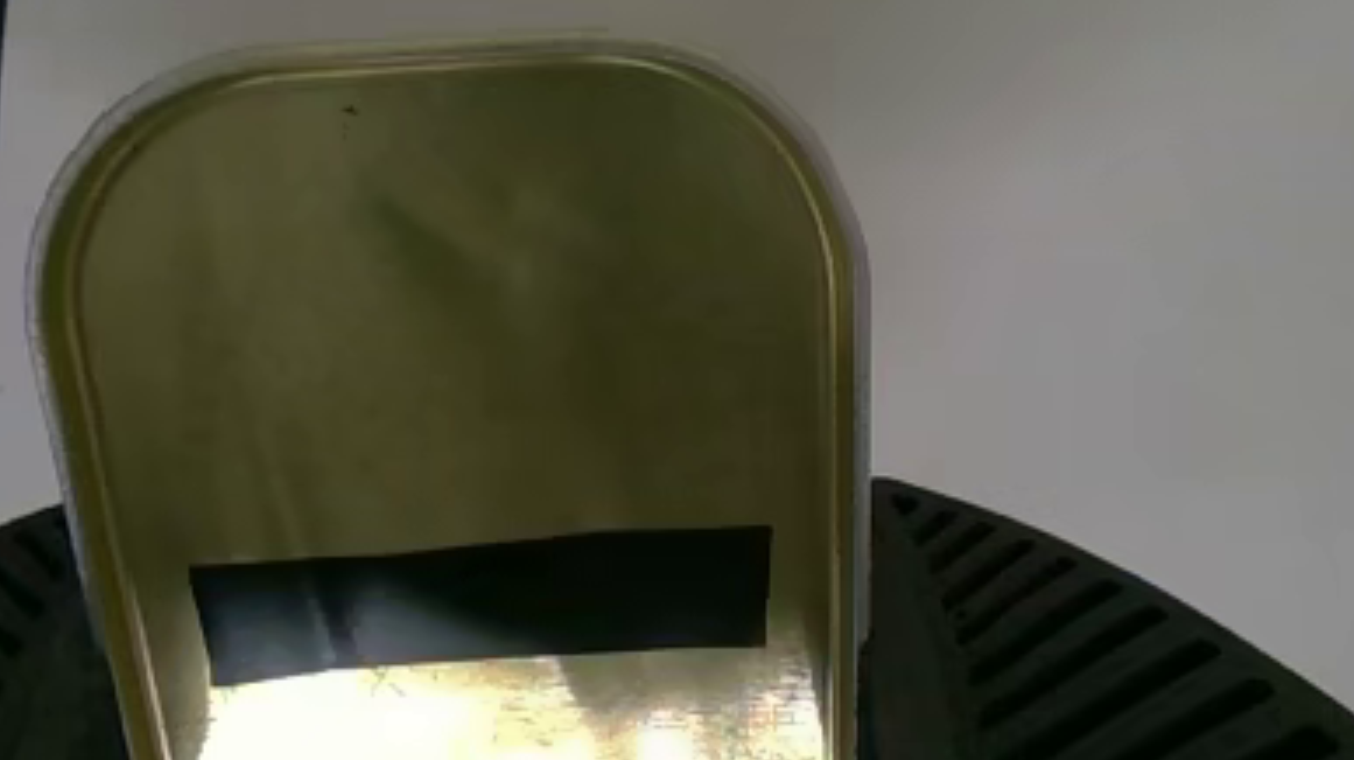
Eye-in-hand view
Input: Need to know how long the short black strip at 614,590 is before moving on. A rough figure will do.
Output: 4 cm
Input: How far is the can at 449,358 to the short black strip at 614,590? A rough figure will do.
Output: 2 cm
